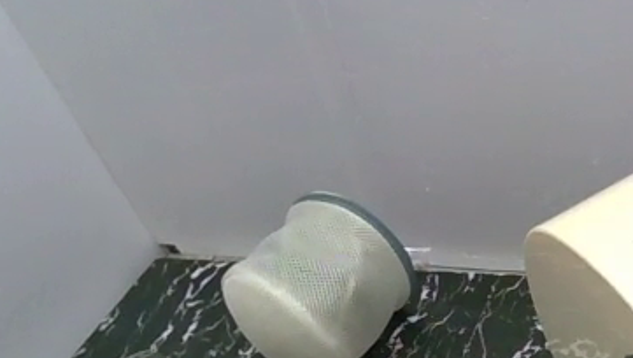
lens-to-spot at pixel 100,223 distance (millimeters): 1080
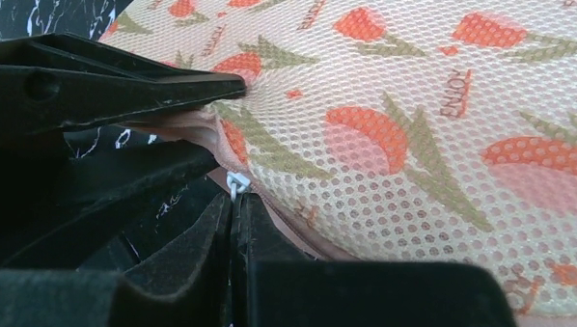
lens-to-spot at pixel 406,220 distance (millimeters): 122
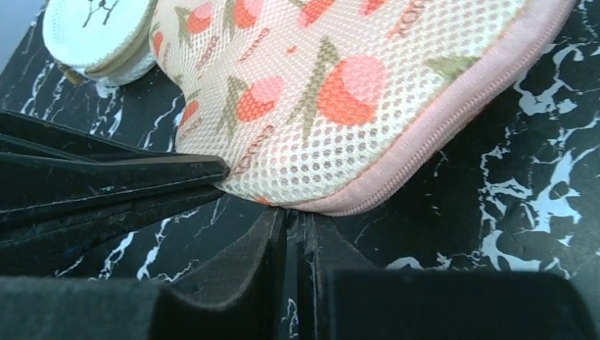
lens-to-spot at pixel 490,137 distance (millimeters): 212
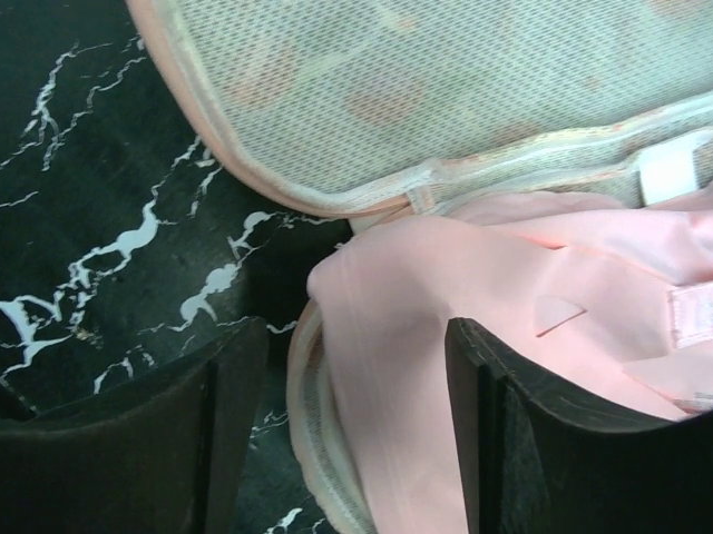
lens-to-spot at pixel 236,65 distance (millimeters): 171
